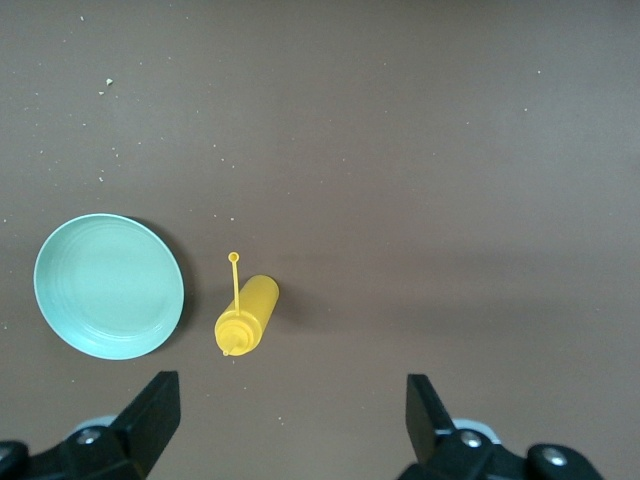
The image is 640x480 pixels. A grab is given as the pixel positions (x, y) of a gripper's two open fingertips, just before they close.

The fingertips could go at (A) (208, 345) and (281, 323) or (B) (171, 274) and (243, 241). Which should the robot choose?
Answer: A

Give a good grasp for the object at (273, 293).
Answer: [[223, 283], [258, 354]]

